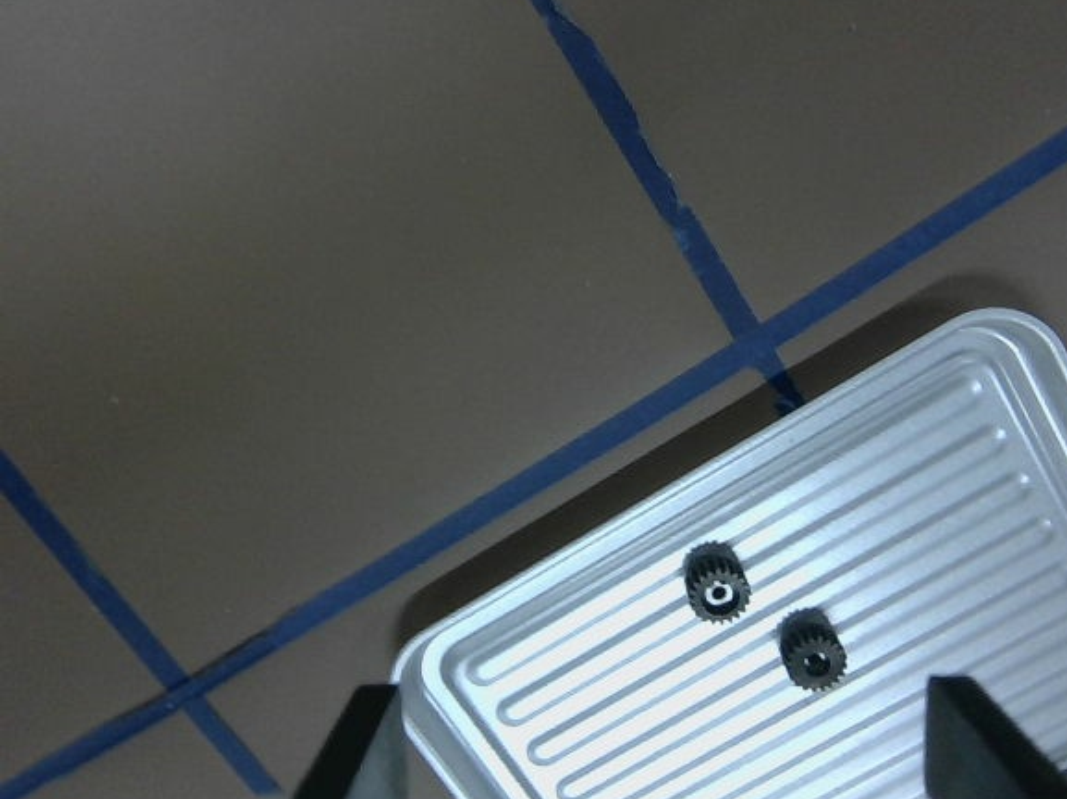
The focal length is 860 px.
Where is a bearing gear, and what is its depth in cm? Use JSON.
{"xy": [716, 585], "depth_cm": 29.2}
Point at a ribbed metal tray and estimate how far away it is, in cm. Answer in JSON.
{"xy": [944, 502], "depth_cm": 29.6}
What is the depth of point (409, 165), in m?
0.272
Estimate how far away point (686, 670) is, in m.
0.309
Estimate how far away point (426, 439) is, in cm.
29.1
